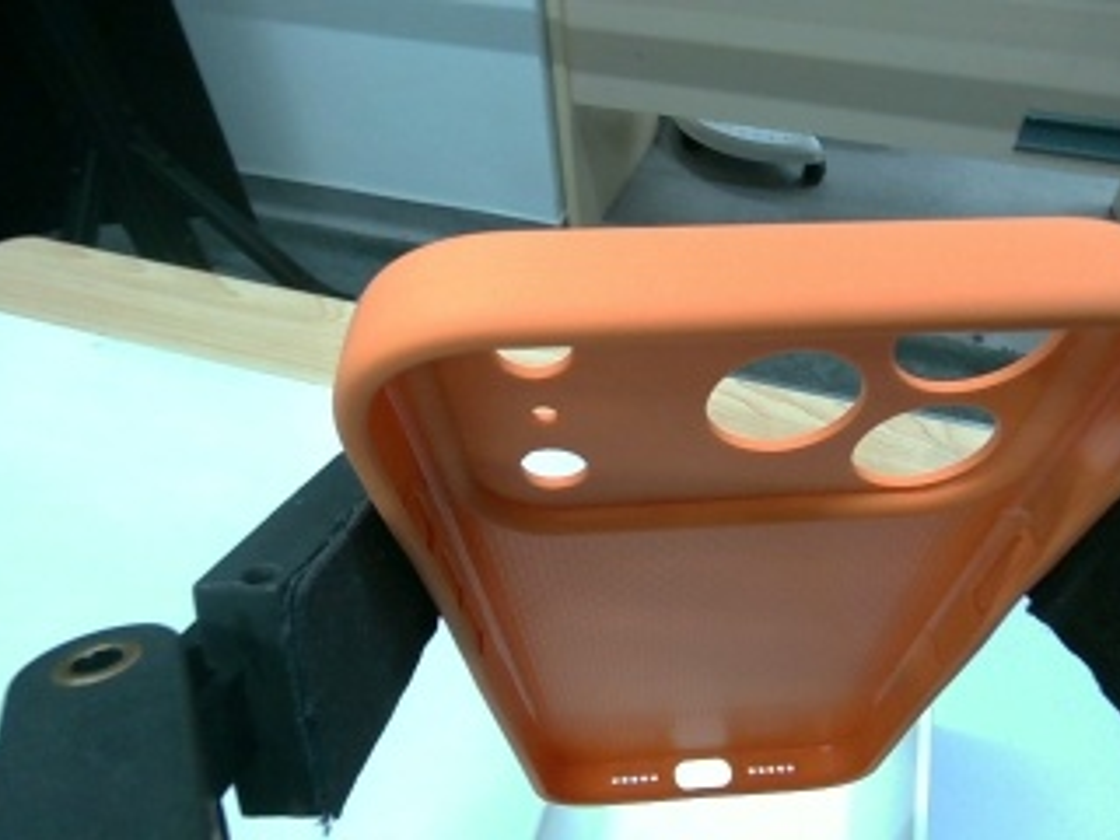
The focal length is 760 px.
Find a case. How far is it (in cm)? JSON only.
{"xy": [768, 278], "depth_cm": 5.5}
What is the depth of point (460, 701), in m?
0.30
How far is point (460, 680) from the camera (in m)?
0.31
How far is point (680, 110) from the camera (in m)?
1.34
